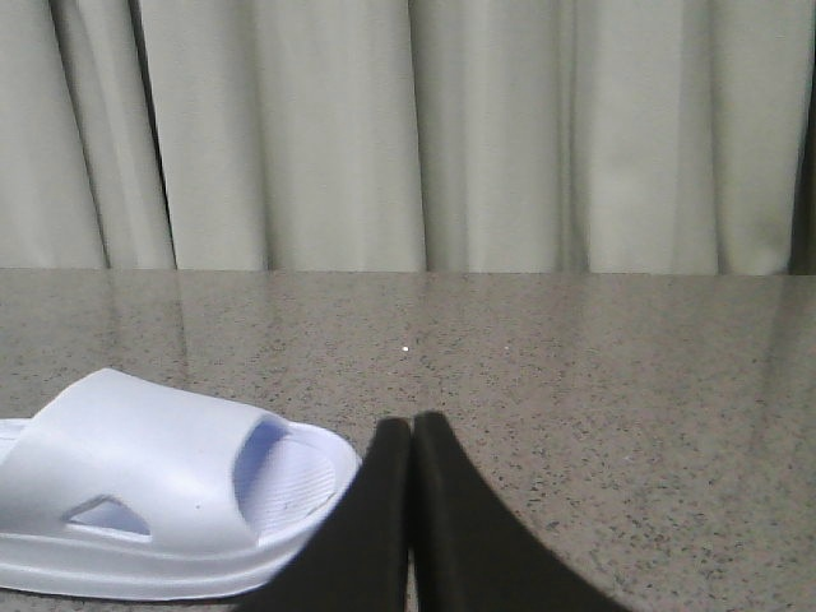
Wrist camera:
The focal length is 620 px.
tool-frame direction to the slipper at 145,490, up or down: down
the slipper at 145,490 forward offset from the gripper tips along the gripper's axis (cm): 9
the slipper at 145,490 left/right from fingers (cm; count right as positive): -10
